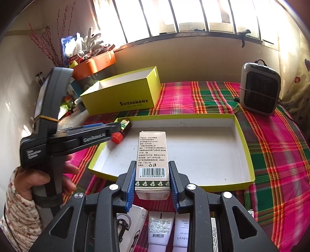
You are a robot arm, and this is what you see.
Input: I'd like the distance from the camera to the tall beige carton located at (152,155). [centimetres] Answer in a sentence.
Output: The distance between the lens and the tall beige carton located at (152,155) is 11.5 cm.
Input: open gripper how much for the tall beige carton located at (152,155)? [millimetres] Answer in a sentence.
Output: The tall beige carton located at (152,155) measures 29 mm across.
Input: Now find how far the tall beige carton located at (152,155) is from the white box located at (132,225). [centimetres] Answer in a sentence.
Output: The real-world distance between the white box located at (132,225) and the tall beige carton located at (152,155) is approximately 9.8 cm.
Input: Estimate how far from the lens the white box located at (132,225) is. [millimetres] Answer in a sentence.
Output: The estimated depth of the white box located at (132,225) from the camera is 117 mm.
